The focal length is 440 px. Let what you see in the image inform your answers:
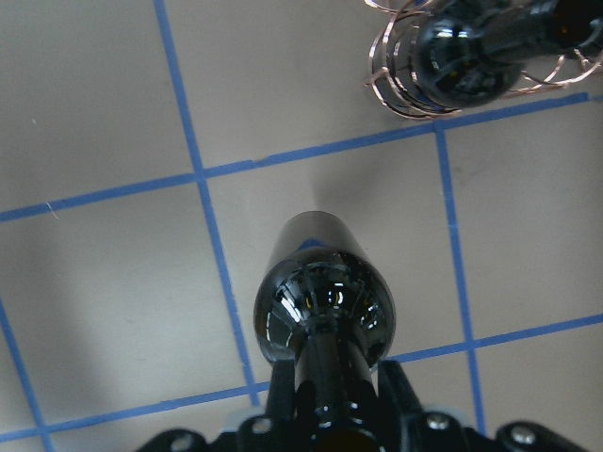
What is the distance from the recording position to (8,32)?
0.408m

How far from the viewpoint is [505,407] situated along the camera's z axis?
0.494 metres

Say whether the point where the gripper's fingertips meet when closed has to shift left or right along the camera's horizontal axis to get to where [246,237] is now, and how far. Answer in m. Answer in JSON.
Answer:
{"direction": "left", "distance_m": 0.074}

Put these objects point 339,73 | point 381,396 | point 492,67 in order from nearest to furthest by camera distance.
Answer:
point 381,396 < point 492,67 < point 339,73

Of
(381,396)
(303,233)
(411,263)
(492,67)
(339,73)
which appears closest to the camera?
(381,396)

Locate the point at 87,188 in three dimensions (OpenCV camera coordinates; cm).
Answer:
(-22.1, -3.5, 43.6)

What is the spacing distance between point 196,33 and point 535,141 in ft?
1.158

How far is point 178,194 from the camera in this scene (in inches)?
17.32

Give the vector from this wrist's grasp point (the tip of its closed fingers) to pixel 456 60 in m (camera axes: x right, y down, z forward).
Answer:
(0.079, -0.158, 0.103)

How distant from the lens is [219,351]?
0.471 m

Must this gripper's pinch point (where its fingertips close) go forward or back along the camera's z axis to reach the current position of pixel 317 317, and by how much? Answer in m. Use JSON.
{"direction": "forward", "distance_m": 0.035}

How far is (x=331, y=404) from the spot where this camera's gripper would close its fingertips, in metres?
0.026

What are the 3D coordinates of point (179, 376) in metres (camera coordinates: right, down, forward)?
(-0.139, 0.167, 0.475)

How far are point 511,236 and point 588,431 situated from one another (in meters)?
0.259

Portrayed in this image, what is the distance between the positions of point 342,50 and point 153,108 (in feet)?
0.632

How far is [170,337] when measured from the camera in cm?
46.7

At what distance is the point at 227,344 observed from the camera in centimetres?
47.0

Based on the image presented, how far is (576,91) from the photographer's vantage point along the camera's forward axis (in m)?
0.434

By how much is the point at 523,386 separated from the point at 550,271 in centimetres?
13.6

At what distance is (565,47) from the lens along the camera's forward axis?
0.190 metres

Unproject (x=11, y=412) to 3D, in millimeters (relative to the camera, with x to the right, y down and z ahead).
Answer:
(-327, 210, 478)

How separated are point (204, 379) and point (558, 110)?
1.524 feet

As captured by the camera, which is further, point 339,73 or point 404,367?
point 404,367

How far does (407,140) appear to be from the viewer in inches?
17.25

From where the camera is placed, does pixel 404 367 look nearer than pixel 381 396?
No

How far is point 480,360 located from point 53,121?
51.1 centimetres

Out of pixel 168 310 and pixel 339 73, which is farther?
pixel 168 310
